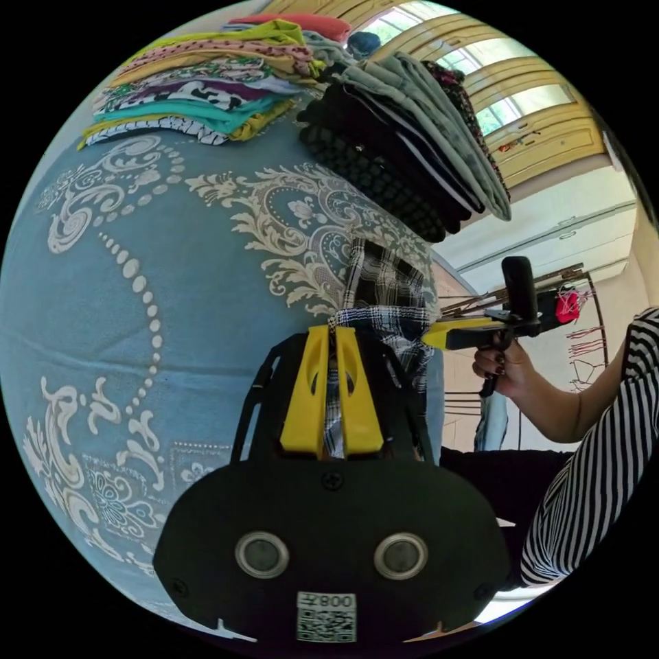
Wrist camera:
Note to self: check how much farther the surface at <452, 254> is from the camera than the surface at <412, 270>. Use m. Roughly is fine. Something like 1.11 metres.
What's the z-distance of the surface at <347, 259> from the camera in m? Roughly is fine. It's 0.23 metres away.
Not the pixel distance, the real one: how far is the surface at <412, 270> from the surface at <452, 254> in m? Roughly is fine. About 1.55 metres, straight-line.
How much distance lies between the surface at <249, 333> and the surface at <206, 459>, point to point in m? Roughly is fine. About 0.11 metres apart.
